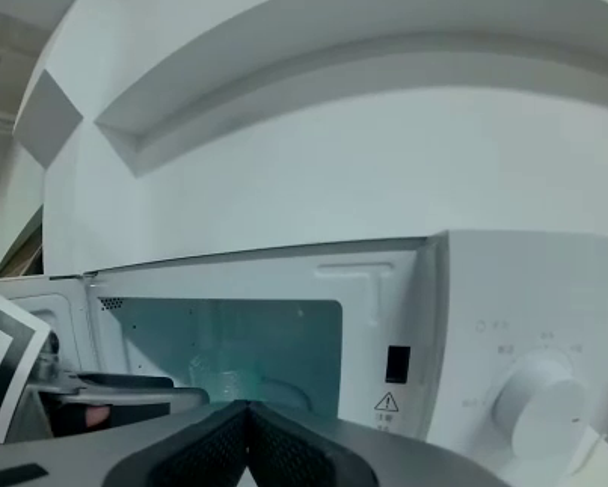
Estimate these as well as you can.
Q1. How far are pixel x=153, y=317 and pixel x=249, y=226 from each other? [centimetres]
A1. 25.9 centimetres

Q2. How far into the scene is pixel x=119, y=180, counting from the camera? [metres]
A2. 0.535 metres

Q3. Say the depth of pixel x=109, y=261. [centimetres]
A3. 47.0 centimetres

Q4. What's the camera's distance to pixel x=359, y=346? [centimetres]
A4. 11.8 centimetres

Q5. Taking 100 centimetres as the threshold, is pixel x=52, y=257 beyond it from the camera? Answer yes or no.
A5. No

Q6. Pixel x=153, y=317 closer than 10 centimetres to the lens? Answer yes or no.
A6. No

